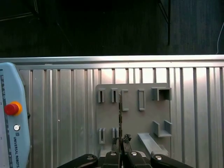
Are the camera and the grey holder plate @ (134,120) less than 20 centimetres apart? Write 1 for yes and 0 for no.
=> 0
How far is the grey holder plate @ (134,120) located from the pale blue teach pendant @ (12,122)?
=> Best guess: 32.4 centimetres.
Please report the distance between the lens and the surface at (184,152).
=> 39.8 centimetres.
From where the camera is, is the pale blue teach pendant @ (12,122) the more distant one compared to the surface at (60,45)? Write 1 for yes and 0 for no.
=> 0
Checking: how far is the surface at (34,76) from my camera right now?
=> That's 39.8 centimetres.
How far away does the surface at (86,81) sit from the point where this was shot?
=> About 40.1 centimetres.
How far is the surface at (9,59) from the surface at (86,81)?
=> The distance is about 23.2 centimetres.
